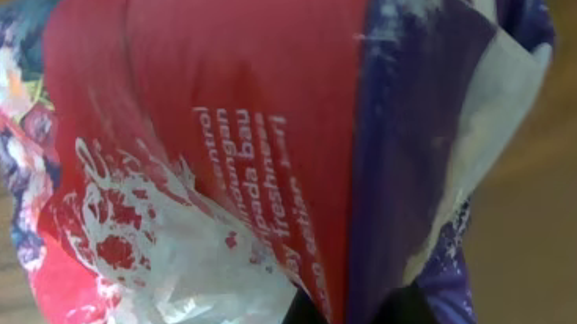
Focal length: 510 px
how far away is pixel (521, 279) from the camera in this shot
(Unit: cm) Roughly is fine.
roughly 22 cm
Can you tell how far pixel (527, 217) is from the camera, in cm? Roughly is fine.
roughly 22 cm
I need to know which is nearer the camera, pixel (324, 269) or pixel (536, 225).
pixel (324, 269)
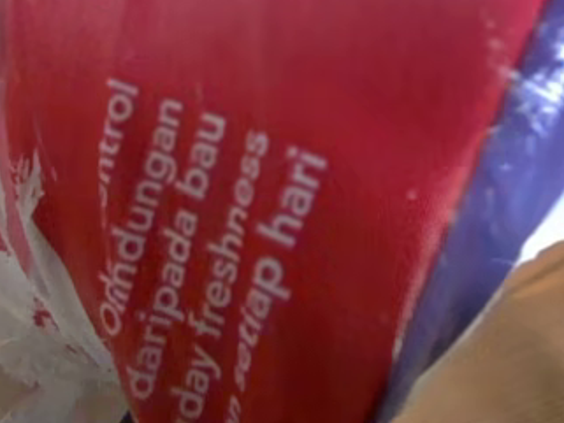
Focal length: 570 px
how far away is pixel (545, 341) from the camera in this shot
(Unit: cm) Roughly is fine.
roughly 44 cm
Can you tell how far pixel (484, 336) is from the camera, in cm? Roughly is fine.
roughly 41 cm
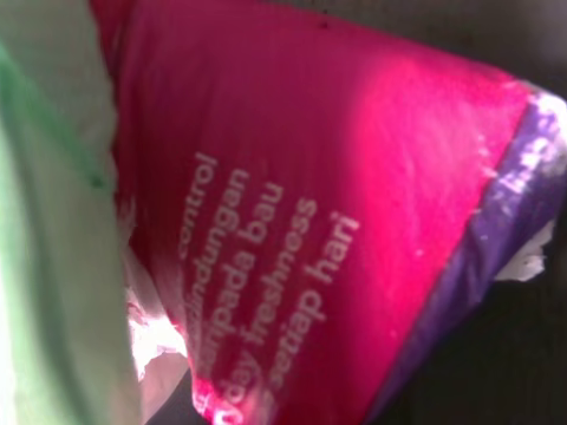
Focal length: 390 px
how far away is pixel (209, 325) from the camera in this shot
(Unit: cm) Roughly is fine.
roughly 6 cm
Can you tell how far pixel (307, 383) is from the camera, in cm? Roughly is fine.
roughly 6 cm
